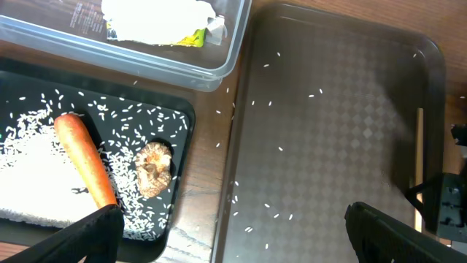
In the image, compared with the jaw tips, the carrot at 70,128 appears higher.
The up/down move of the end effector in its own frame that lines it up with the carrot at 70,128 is 4.1 cm down.
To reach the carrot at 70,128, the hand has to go left.
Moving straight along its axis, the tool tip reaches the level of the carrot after 16.8 cm.
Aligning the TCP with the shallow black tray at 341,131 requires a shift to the right.
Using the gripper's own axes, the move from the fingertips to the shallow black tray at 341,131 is 14.8 cm right, 7.2 cm down and 22.7 cm forward.
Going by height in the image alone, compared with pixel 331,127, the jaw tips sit lower.
